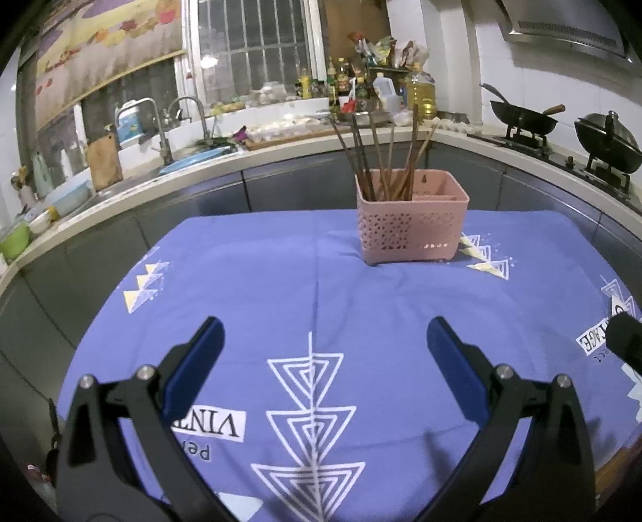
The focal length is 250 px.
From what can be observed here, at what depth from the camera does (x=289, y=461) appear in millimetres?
166

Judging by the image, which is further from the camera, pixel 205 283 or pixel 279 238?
pixel 279 238

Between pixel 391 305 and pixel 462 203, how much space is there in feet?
0.585

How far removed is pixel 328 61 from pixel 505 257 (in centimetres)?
140.4

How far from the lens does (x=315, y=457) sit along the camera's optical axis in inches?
6.53

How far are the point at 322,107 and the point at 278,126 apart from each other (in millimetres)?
509

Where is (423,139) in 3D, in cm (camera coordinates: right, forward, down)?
(41.4, 90.3, -47.9)

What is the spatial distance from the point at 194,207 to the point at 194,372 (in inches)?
29.26

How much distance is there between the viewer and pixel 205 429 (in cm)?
18.4

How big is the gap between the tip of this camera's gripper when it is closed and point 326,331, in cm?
16.5

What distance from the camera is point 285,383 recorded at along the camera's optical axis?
235 millimetres

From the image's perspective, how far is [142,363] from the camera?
0.804ft

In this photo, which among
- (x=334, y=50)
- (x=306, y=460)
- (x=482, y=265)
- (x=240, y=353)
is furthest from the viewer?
(x=334, y=50)

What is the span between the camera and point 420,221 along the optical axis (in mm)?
332

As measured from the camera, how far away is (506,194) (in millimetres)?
658

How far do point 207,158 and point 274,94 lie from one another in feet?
2.066

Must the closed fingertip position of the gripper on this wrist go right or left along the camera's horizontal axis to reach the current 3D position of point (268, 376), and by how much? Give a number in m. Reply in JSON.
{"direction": "left", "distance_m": 0.061}

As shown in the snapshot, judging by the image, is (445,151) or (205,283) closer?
(205,283)

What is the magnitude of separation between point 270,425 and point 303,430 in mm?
33

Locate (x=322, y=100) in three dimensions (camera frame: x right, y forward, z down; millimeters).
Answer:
(-14, 1167, -833)

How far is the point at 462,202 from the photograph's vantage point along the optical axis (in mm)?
313

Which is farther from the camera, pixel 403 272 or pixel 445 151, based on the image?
pixel 445 151

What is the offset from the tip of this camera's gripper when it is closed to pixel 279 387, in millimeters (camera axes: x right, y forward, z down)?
(-47, 100, 105)

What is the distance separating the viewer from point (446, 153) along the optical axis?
0.854 metres

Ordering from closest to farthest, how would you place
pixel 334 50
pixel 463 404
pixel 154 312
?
pixel 463 404 → pixel 154 312 → pixel 334 50

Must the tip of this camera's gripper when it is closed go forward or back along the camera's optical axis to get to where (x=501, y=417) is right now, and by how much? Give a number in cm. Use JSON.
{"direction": "back", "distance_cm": 8.6}

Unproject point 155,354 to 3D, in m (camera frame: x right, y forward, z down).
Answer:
(-0.230, 0.259, 0.136)
